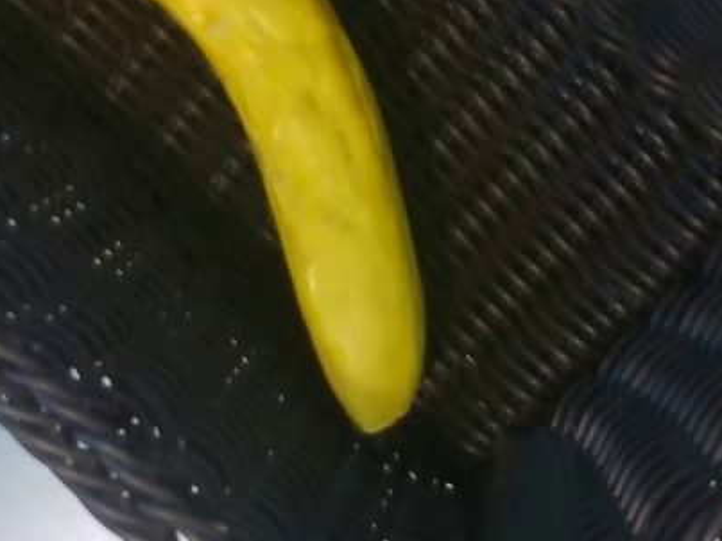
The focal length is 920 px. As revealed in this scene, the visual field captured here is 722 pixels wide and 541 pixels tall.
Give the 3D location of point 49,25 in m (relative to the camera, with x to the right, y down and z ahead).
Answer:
(-0.093, -0.073, 0.275)

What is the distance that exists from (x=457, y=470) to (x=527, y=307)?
0.053m

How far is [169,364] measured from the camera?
23.8 centimetres

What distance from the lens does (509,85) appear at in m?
0.271

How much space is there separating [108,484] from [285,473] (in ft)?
0.166

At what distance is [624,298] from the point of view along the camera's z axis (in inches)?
10.77

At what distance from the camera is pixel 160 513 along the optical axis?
20.8 centimetres

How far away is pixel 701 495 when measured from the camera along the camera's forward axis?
205 millimetres

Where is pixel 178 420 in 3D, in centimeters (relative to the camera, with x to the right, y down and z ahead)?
(-4.4, 3.6, 22.8)

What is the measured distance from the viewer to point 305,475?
24.7cm

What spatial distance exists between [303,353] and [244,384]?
30 mm

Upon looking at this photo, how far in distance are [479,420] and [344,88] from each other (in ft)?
0.351

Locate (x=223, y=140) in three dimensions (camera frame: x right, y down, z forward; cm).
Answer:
(-4.1, -3.9, 27.6)

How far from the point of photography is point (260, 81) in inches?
9.35

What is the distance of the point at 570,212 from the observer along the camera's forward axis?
0.896 ft

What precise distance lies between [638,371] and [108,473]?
13.9cm

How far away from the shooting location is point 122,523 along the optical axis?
20.5 cm

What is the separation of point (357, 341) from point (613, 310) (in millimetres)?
81
